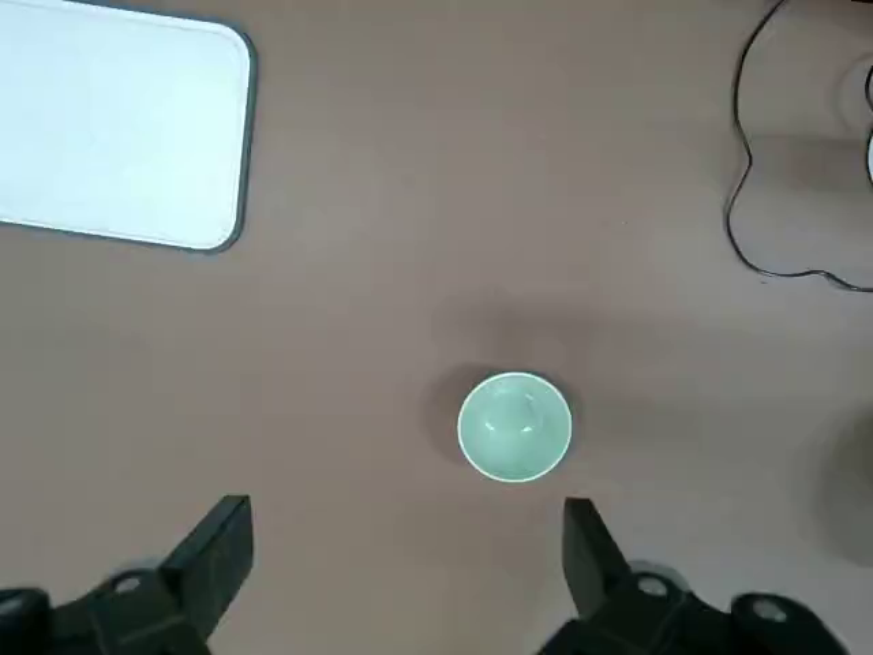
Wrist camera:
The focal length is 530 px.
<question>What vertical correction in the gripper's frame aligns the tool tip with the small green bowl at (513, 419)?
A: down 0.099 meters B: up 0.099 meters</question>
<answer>A</answer>
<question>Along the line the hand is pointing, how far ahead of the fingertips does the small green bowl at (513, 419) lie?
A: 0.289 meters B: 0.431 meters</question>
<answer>B</answer>
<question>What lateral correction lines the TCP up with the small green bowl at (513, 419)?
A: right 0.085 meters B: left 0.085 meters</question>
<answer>A</answer>
